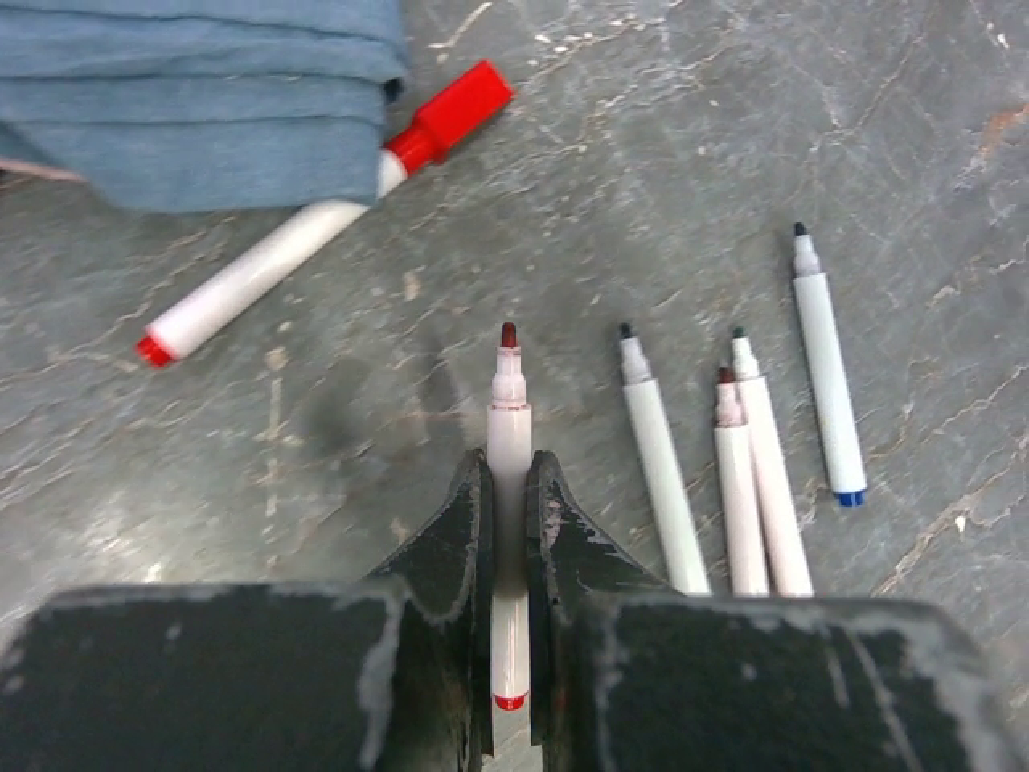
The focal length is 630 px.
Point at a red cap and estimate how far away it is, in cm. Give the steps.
Pixel: (479, 92)
Opposite edges: (401, 160), (500, 74)
Size in pixels = sqrt((500 - 401)^2 + (160 - 74)^2) = 131 px
Actual size ≈ 3.3 cm
Distance = focal length * actual size / size in pixels = 630 * 3.3 / 131 = 15.9 cm
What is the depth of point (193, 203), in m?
0.123
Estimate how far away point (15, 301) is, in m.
0.132
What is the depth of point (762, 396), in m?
0.179
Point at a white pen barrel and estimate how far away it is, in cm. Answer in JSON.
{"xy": [669, 502], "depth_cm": 16.9}
